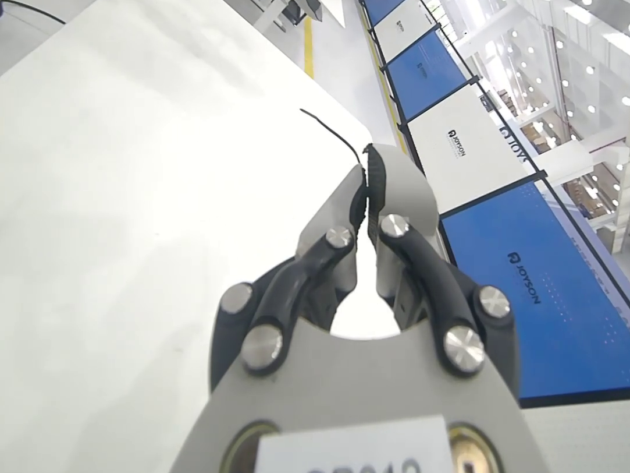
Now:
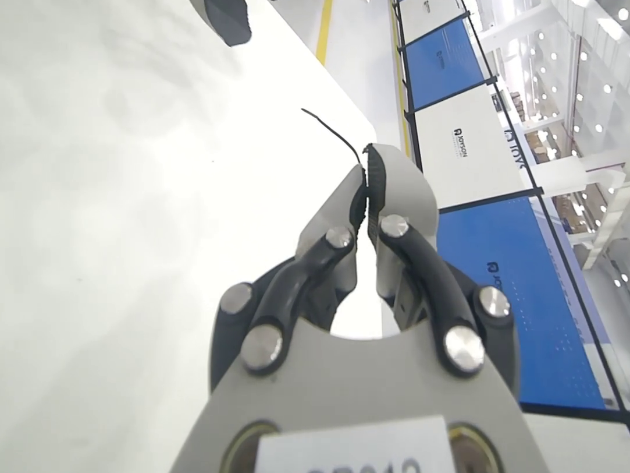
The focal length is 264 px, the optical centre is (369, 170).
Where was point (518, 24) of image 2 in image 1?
[489, 27]
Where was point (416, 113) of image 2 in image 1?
[409, 123]
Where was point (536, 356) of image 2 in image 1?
[579, 344]
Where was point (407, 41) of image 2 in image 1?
[387, 60]
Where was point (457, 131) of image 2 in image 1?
[451, 133]
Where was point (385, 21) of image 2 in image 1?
[364, 46]
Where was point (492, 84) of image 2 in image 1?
[475, 83]
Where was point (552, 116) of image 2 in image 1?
[544, 106]
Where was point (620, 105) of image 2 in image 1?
[606, 83]
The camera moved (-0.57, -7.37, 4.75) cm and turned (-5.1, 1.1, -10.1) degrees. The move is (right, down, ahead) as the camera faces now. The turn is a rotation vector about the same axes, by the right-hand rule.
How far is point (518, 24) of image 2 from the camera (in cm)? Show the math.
In image 1: (489, 27)
Lens distortion: small
Corrected for the turn = (489, 27) rotated by (5.1, -1.1, 10.1) degrees = (515, 21)
Parallax in x = 515 − 518 = -3 px, too small to triangulate
Estimated depth ≈ 527.2 cm
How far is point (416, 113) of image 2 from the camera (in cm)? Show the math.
In image 1: (409, 123)
Lens distortion: small
Corrected for the turn = (409, 123) rotated by (5.1, -1.1, 10.1) degrees = (414, 106)
Parallax in y = 106 − 113 = -7 px, too small to triangulate
Estimated depth ≈ 317.5 cm
